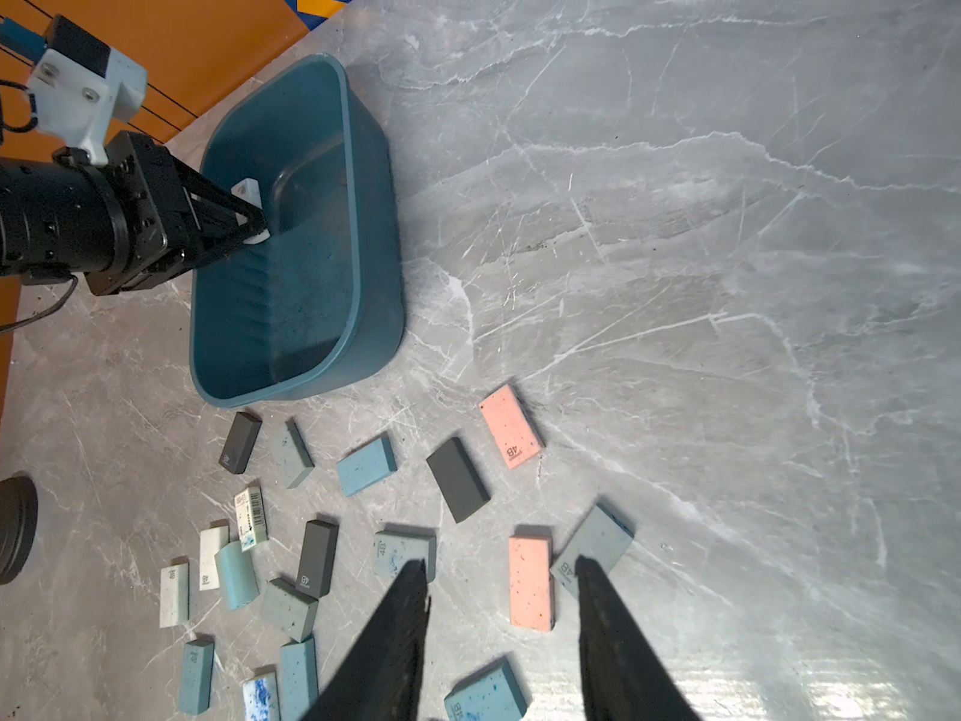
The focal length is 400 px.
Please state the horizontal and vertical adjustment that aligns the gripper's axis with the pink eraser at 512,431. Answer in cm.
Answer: Right 0.5 cm and down 6.6 cm.
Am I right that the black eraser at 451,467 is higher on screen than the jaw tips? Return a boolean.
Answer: True.
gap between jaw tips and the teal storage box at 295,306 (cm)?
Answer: Approximately 33.4 cm.
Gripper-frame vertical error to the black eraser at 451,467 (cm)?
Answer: Down 9.3 cm.
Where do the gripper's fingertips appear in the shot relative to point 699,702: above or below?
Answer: Above.
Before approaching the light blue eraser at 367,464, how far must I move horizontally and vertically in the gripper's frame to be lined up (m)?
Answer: Left 0.098 m and down 0.109 m.
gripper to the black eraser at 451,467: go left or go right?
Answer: Left.
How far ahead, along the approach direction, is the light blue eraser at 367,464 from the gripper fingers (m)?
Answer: Approximately 0.164 m.
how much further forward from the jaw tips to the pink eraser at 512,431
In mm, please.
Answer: Approximately 143 mm.
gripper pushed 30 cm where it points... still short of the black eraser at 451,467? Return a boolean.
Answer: False
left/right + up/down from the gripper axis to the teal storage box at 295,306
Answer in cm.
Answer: Left 18.6 cm and down 3.9 cm.
